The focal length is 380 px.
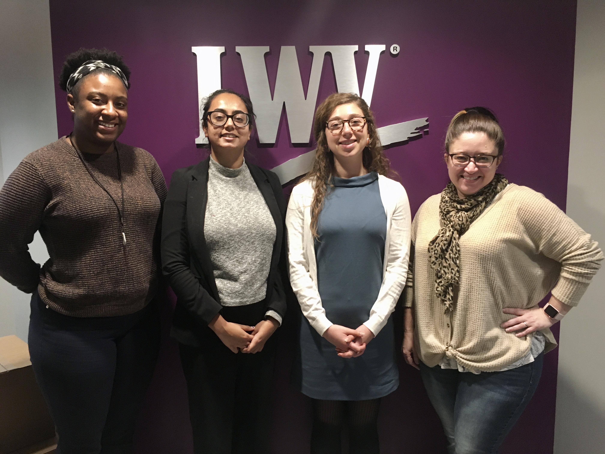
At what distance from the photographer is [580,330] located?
207cm

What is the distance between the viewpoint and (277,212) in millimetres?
1704

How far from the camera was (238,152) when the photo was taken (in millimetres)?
1698

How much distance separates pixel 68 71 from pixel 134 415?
4.99 feet

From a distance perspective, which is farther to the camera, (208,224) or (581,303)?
(581,303)

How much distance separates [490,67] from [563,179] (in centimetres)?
74

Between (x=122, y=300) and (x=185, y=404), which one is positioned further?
(x=185, y=404)

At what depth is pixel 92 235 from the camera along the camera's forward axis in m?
1.44

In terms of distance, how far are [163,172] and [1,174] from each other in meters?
0.99

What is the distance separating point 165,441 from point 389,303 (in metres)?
1.58

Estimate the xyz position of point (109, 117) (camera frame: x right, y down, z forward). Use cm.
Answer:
(-74, -42, 145)

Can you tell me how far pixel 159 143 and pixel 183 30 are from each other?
597 millimetres

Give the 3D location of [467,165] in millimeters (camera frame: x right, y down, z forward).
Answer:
(669, -248, 1533)

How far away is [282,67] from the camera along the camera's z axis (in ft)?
6.50

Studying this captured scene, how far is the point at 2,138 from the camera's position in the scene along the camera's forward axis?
7.00 feet

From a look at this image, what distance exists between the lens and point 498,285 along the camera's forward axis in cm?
151

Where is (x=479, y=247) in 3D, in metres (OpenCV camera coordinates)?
(0.70, 0.08, 1.49)

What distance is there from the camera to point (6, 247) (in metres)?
1.47

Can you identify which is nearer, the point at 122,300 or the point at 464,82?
the point at 122,300

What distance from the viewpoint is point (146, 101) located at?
6.59ft

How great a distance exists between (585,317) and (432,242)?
115 centimetres
